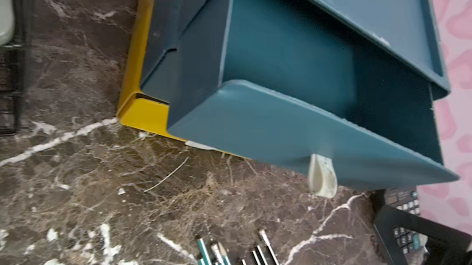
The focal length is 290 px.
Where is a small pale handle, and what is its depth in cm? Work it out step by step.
Position in the image: (321, 167)
Edge pixels: (323, 156), (323, 196)
Apparent size = 196 - 156 = 40 px
Physical size: about 2.3 cm
Distance = focal length * physical size / apparent size = 290 * 2.3 / 40 = 16.7 cm
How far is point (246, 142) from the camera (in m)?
0.168
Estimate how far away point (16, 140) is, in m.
0.262
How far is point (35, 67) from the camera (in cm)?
28.4
